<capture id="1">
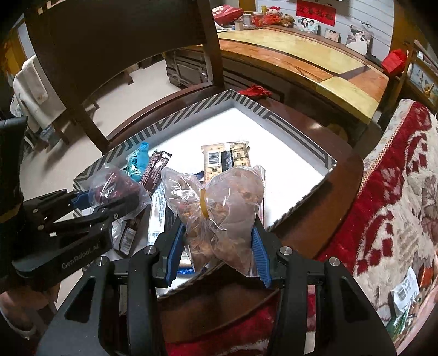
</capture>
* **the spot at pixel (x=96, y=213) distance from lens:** 11.4 centimetres
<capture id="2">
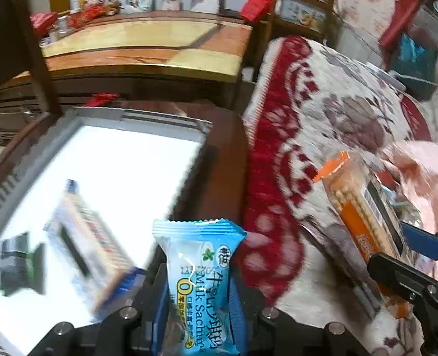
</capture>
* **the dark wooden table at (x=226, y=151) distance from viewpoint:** 29.4 centimetres
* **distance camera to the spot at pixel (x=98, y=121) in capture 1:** 118.1 centimetres
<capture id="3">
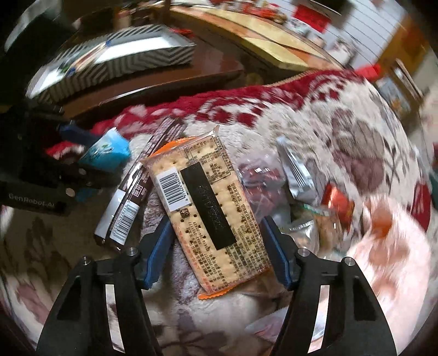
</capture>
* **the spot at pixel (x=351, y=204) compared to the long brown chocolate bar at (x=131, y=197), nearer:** the long brown chocolate bar at (x=131, y=197)
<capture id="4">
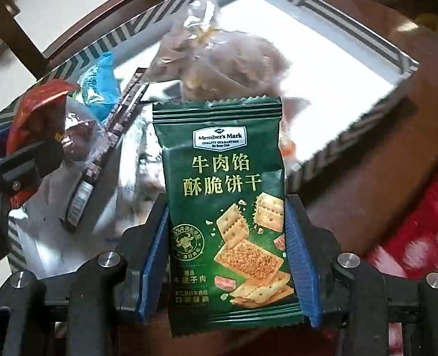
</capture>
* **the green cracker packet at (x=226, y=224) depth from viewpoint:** 10.9 centimetres
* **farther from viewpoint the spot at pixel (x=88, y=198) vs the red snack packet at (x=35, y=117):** the spot at pixel (x=88, y=198)
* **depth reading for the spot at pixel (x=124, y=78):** 27.5 centimetres
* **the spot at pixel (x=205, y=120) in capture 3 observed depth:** 19.8 centimetres
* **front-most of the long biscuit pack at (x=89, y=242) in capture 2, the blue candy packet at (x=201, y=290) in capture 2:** the blue candy packet
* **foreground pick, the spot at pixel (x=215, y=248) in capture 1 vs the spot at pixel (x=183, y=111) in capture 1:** the spot at pixel (x=215, y=248) in capture 1
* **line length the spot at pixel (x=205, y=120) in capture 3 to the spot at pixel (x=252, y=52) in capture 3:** 38.4 centimetres
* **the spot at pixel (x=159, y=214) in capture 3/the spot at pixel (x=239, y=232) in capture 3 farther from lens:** the spot at pixel (x=159, y=214) in capture 3
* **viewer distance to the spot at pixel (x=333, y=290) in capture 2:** 19.4 centimetres
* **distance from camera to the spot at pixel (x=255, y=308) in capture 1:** 13.3 centimetres
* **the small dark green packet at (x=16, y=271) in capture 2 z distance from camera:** 13.1 centimetres
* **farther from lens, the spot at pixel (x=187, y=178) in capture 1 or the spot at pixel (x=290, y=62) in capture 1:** the spot at pixel (x=290, y=62) in capture 1
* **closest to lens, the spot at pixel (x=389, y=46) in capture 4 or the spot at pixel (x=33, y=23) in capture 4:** the spot at pixel (x=389, y=46) in capture 4
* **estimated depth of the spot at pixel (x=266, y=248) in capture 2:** 22.1 centimetres
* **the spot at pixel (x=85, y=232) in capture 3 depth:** 11.2 centimetres
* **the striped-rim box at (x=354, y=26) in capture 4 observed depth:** 20.7 centimetres
